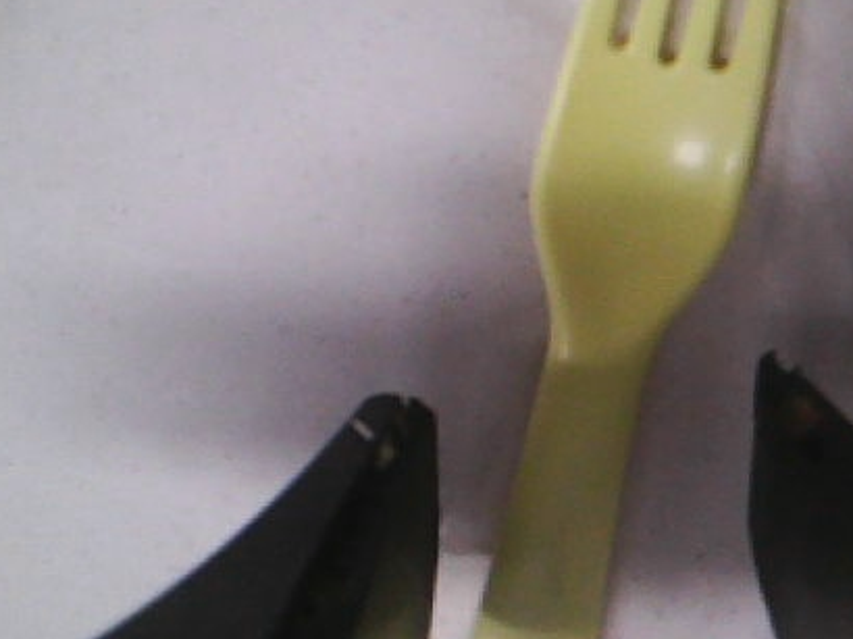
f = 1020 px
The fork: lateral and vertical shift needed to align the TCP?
Right by 7mm / up by 32mm
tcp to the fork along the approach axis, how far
21mm
